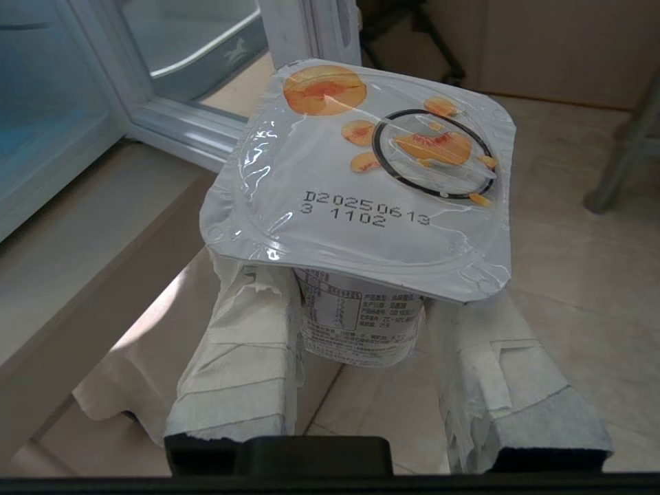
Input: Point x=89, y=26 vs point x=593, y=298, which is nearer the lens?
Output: point x=89, y=26
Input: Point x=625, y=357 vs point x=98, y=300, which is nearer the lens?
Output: point x=98, y=300
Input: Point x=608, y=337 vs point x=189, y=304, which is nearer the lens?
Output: point x=189, y=304
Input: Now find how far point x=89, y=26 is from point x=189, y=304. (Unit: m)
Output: roughly 0.462 metres
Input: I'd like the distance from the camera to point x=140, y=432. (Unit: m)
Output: roughly 0.834 metres
